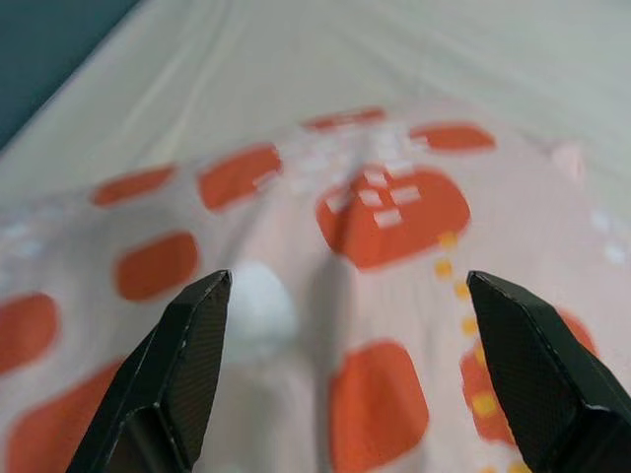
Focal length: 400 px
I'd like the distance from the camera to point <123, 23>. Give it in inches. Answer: About 21.9 in.
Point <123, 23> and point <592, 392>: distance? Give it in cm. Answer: Looks like 66.3 cm.
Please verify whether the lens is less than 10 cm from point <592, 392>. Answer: Yes
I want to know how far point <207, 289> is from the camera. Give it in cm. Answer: Depth: 9.7 cm.
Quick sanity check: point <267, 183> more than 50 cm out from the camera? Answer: No
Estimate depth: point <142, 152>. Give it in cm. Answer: 45.2 cm from the camera.
